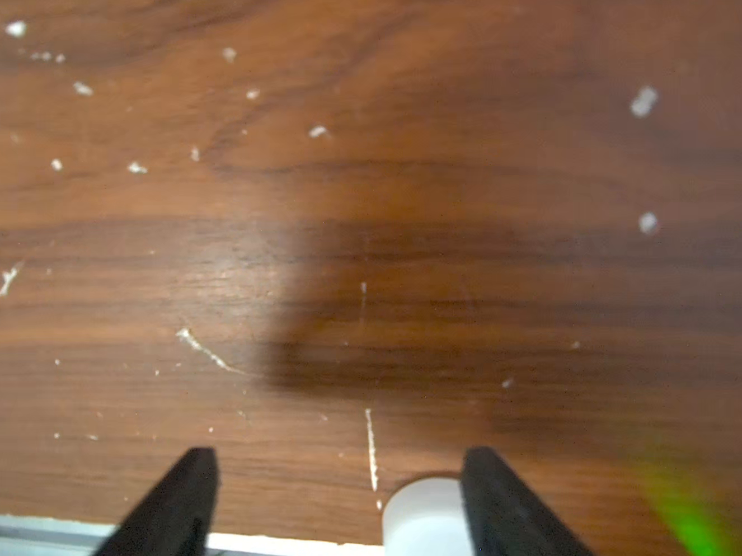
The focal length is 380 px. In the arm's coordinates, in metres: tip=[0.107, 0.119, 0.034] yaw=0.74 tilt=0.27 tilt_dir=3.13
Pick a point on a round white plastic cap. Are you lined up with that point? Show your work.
Round white plastic cap: at (421, 526)
Going straight down, the gripper lands at: (340, 406)
Offset right in the image ≈ 0.026 m
Offset up in the image ≈ -0.031 m
Image right, in the arm's axes = (cos(yaw), sin(yaw)) = (cos(0.74), sin(0.74)) = (0.738, 0.674)
Image up, in the arm's axes = (-sin(yaw), cos(yaw)) = (-0.674, 0.738)
Move = offset right · image right + offset up · image up = 0.026 · (0.738, 0.674) + (-0.031) · (-0.674, 0.738) = (0.040, -0.005) m
New position = tip + move = (0.107, 0.119) + (0.040, -0.005) = (0.147, 0.114) m
Distance to move = √(0.040² + (-0.005)²) = 0.040 m
Lined up (within 0.02 m)? 0.040 ≥ 0.02, so no
